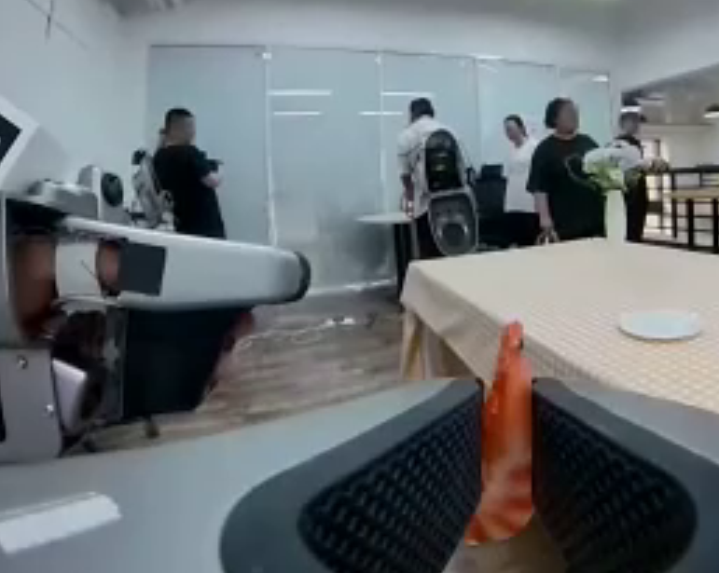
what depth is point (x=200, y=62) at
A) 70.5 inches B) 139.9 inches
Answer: B) 139.9 inches
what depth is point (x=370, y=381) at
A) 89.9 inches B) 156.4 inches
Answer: A) 89.9 inches
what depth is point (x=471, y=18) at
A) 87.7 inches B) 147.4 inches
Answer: B) 147.4 inches
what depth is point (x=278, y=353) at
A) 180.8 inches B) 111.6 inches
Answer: B) 111.6 inches
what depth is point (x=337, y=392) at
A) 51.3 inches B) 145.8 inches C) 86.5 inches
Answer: C) 86.5 inches
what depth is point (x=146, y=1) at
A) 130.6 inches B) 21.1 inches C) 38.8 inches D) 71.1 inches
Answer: A) 130.6 inches
